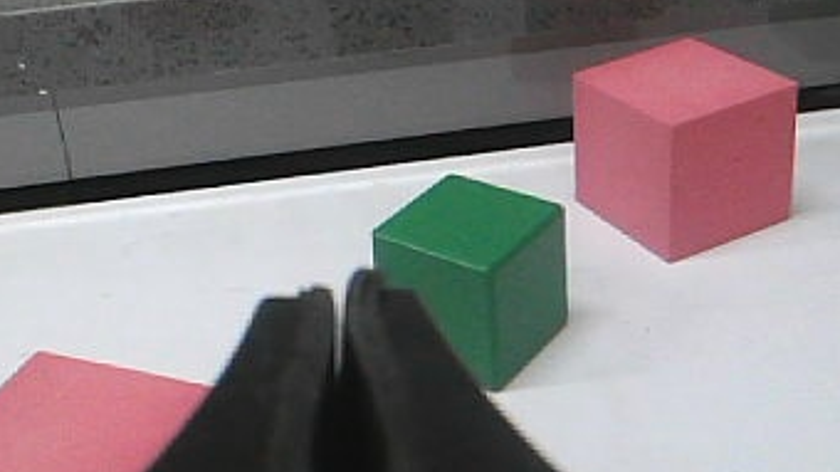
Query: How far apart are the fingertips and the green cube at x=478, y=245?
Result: 29.0 cm from the fingertips.
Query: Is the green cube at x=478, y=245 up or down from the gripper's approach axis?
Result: The gripper should go down.
